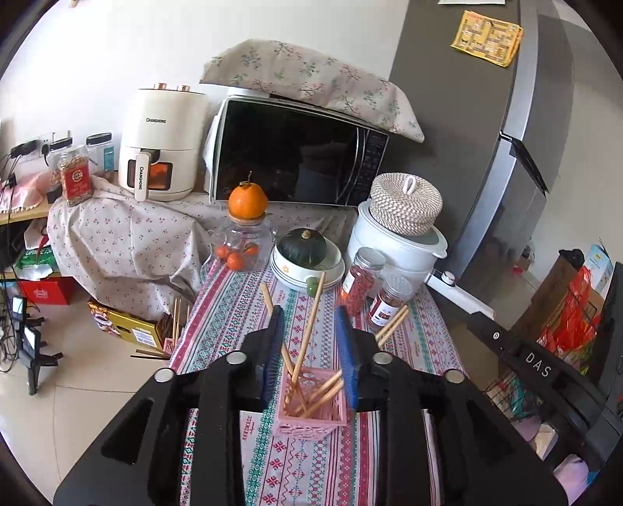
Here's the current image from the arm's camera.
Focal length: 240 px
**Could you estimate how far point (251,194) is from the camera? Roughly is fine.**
46 centimeters

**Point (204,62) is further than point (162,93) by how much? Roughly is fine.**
16 centimeters

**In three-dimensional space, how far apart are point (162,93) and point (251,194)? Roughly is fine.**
35 centimeters

